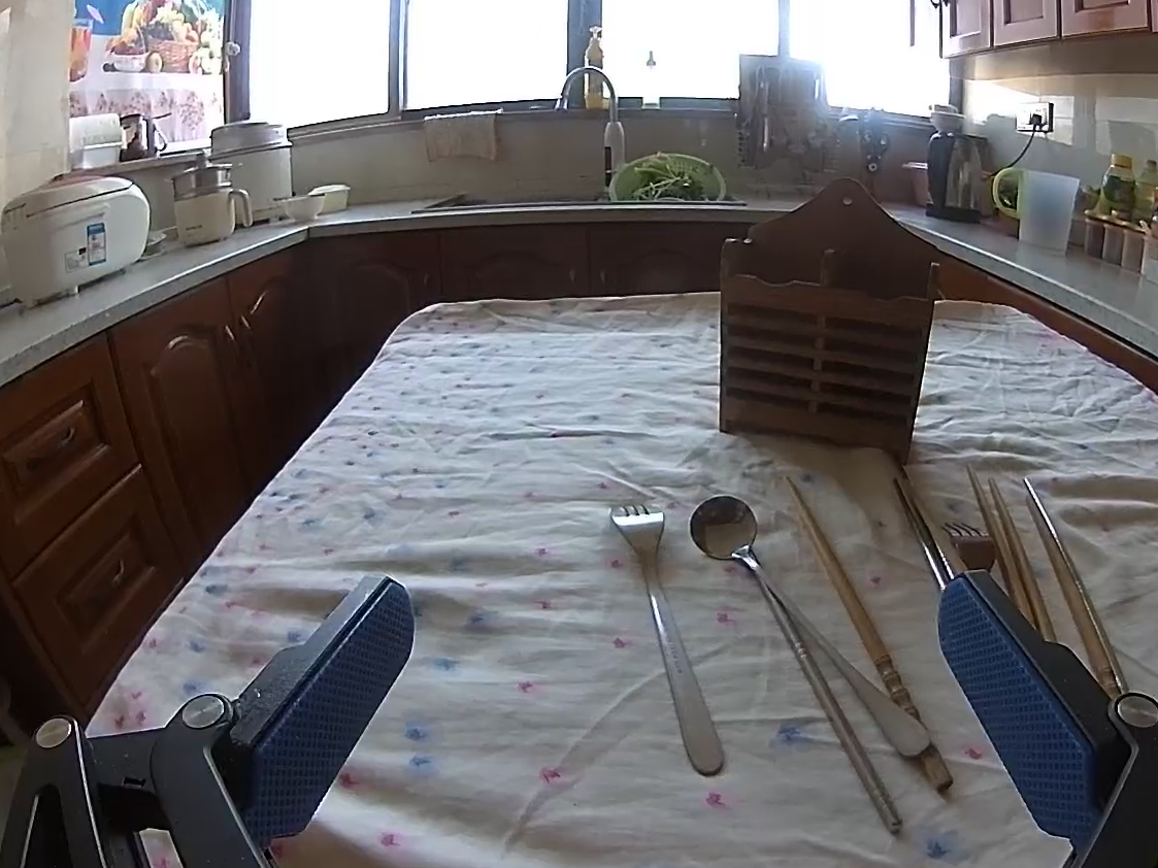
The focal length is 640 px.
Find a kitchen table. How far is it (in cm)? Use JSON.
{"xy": [538, 440], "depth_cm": 44.7}
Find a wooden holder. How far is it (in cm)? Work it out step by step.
Pixel: (827, 337)
Opposite edges: (720, 297), (930, 331)
Apparent span = sqrt((930 - 720)^2 + (331 - 297)^2) = 213 px
Real span ≈ 14.5 cm
Depth = focal length * real span / apparent span = 640 * 14.5 / 213 = 43.6 cm
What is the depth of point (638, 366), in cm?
59.1
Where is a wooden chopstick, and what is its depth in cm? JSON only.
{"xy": [857, 614], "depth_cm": 28.2}
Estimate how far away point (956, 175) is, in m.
1.431
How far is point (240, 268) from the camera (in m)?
1.093
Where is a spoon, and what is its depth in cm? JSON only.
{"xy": [786, 615], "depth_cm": 28.4}
